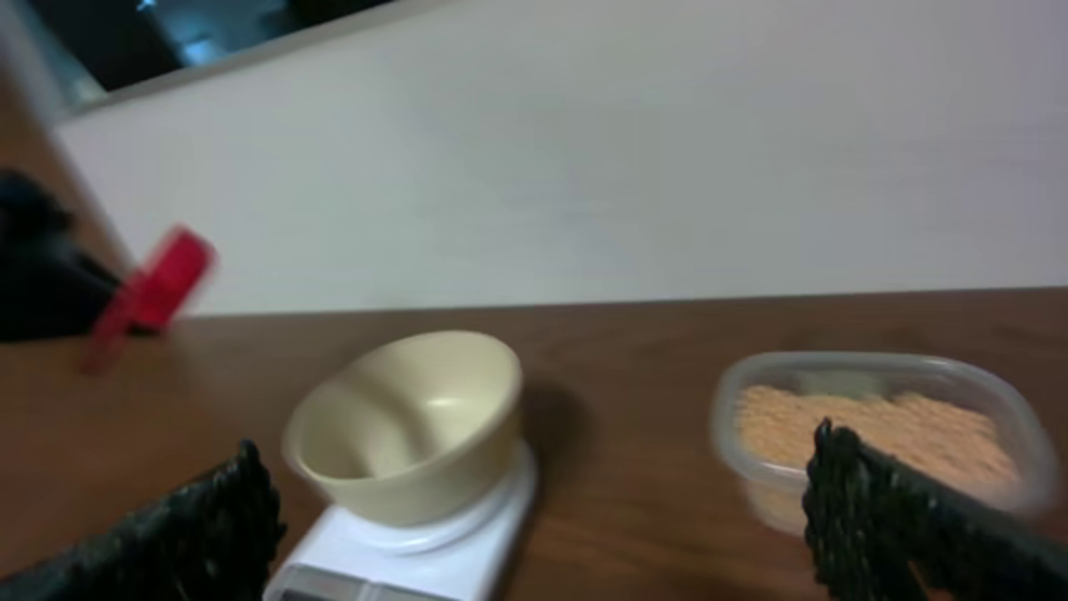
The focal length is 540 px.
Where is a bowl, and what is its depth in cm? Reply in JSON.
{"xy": [403, 433], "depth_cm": 44.5}
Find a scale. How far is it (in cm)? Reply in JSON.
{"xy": [361, 560], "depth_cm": 36.6}
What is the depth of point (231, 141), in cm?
72.8
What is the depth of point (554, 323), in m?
0.631
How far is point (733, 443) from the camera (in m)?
0.316
